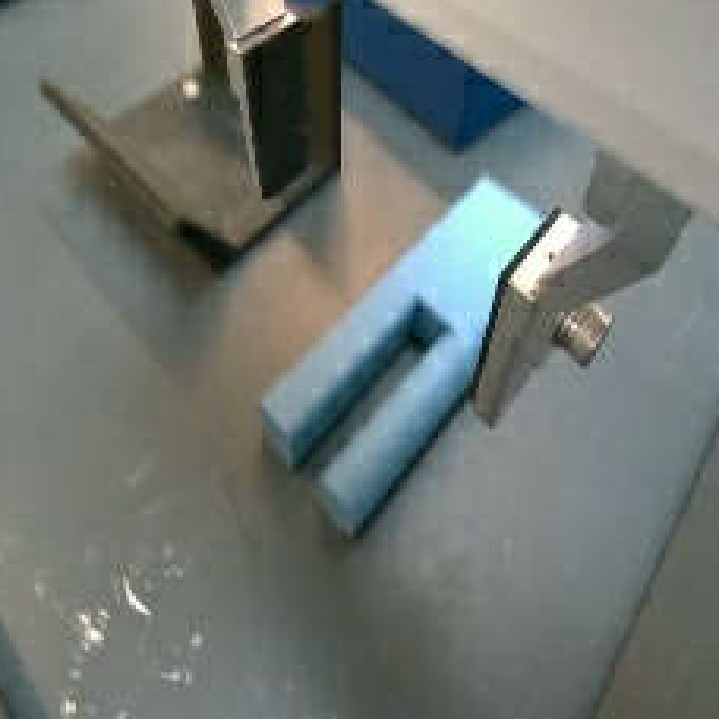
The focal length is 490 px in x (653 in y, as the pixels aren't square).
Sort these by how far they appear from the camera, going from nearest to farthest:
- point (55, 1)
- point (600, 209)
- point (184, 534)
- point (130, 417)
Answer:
point (600, 209), point (184, 534), point (130, 417), point (55, 1)

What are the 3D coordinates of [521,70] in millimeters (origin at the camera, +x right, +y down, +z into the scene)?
(25, -34, 77)

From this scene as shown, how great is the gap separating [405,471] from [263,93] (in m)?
0.116

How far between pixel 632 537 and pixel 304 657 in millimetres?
127

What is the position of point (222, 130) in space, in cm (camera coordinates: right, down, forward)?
(-8.1, -10.1, 28.8)

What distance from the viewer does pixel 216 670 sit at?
0.527 feet

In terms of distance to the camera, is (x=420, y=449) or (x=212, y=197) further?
(x=212, y=197)

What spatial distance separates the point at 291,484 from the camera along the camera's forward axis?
193 millimetres

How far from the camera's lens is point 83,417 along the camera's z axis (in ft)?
0.666

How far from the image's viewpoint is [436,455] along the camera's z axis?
0.201 metres

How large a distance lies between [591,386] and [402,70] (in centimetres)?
18.3

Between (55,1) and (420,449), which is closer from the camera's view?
(420,449)

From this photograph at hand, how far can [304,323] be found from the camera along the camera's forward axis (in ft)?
0.758

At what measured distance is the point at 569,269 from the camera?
0.101 m

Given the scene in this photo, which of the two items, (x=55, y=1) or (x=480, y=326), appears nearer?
(x=480, y=326)

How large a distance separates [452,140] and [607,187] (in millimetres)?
213

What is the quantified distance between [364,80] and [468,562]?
25.2cm

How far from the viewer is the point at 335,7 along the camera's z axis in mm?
229

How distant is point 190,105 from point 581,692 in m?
0.299

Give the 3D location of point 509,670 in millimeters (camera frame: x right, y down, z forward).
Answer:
(50, 78, 164)

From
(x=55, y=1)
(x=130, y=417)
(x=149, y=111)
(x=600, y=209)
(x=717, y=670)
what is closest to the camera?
(x=600, y=209)

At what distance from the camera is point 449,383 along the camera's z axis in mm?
197

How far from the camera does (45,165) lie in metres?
0.279
